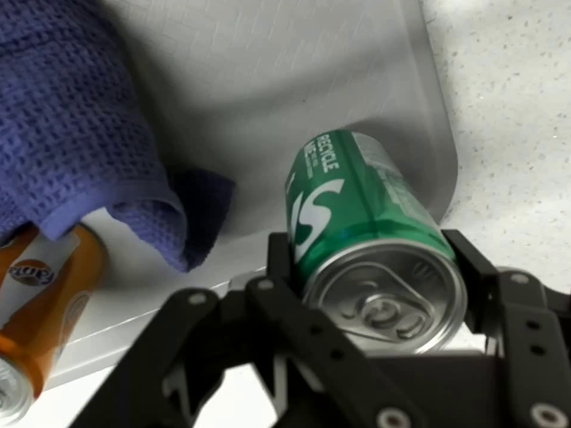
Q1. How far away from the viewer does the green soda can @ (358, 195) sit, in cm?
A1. 15.1 cm

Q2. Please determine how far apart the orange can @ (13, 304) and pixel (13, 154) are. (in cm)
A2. 8.2 cm

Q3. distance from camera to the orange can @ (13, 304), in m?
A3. 0.194 m

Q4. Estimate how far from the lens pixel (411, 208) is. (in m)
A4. 0.147 m

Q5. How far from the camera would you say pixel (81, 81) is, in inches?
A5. 6.5 in

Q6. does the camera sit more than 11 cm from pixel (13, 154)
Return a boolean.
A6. true

